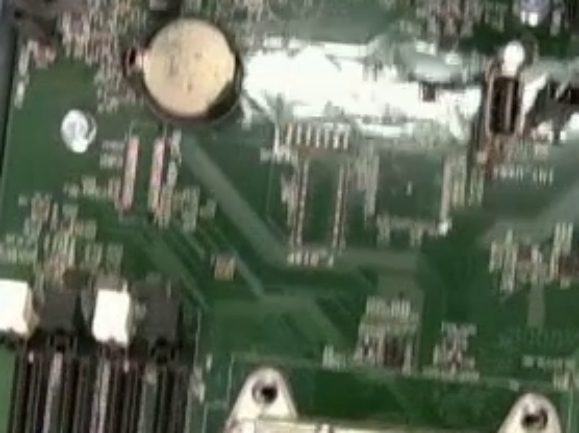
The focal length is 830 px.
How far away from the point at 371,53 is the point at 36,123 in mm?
74

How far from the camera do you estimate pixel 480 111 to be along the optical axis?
0.177 m

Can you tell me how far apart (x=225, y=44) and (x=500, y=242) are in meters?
0.071

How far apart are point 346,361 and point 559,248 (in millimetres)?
50

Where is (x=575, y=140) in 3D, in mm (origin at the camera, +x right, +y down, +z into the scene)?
(60, -16, 175)

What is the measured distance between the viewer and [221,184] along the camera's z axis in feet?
0.589

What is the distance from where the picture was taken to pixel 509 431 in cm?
16.3

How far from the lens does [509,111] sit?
163 mm

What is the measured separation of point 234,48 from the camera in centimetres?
17.9

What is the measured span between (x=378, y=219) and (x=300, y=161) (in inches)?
0.81

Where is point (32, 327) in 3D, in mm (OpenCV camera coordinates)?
(-51, 22, 165)

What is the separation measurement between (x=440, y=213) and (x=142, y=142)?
0.215 feet

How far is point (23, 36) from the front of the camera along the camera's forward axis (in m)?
0.186

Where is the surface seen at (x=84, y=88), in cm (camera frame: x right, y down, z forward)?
(-4.4, -2.7, 18.6)

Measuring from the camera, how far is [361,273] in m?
0.174

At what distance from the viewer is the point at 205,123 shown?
181mm

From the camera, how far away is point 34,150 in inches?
7.25

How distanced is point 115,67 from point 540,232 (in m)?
0.098
